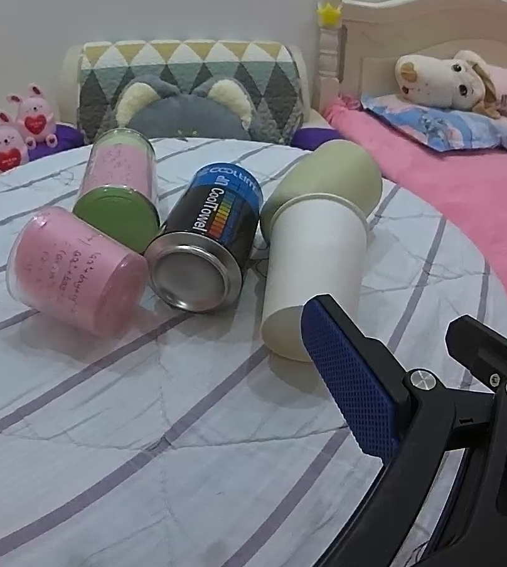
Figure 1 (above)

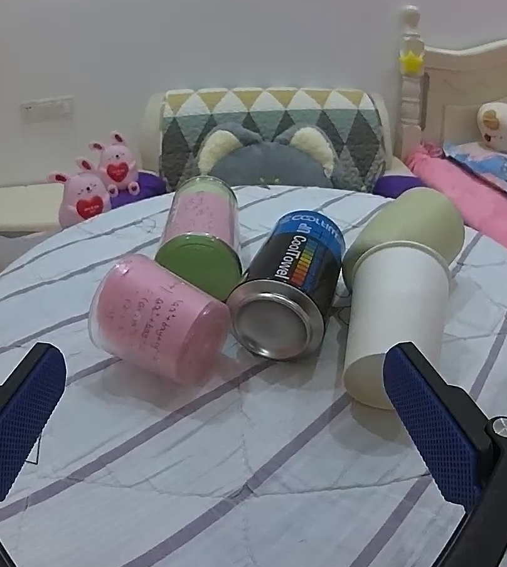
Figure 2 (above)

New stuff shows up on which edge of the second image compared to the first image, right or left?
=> left
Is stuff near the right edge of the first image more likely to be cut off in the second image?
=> yes
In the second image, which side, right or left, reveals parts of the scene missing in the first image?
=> left
